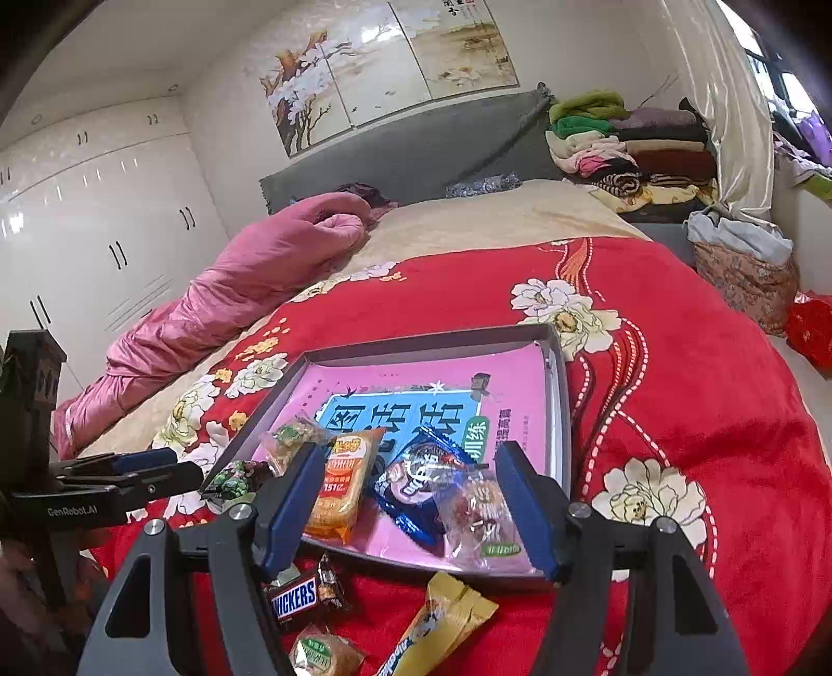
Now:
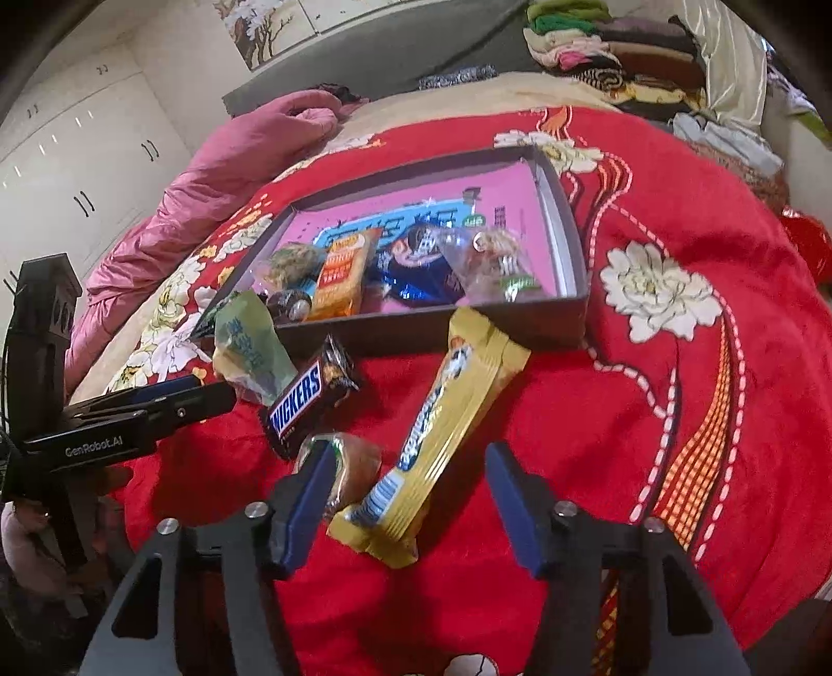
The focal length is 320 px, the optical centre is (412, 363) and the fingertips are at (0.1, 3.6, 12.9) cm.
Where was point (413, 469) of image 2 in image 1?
out of view
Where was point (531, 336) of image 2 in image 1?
[503, 589]
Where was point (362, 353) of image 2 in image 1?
[354, 571]
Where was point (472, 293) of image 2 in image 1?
[454, 550]
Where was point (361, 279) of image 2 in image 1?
[358, 497]
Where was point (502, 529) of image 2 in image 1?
out of view
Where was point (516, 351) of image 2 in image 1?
[485, 605]
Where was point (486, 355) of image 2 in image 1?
[457, 611]
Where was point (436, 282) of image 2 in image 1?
[425, 522]
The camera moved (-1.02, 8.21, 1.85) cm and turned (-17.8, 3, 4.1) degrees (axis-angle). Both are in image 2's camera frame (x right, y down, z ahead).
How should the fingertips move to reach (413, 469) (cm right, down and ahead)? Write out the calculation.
Match in image 1: out of view, so can't triangulate
Depth by eye ≈ 11.3 cm
Right of the camera ≈ 0.0 cm
Down from the camera ≈ 3.9 cm
From the fingertips = (right, down, depth) − fingertips = (0.0, 3.9, 11.3) − (0.1, 3.6, 12.9) = (-0.1, 0.3, -1.6) cm
If I closed now, would that point be between the fingertips? yes
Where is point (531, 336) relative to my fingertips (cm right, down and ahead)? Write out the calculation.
Match in image 1: (503, 589)
Lens distortion: too large to triangulate
Depth by eye ≈ 14.8 cm
Right of the camera ≈ 5.8 cm
Down from the camera ≈ -1.3 cm
From the fingertips = (right, down, depth) − fingertips = (5.8, -1.3, 14.8) − (0.1, 3.6, 12.9) = (5.7, -4.9, 1.9) cm
If I closed now, would that point be between the fingertips? no
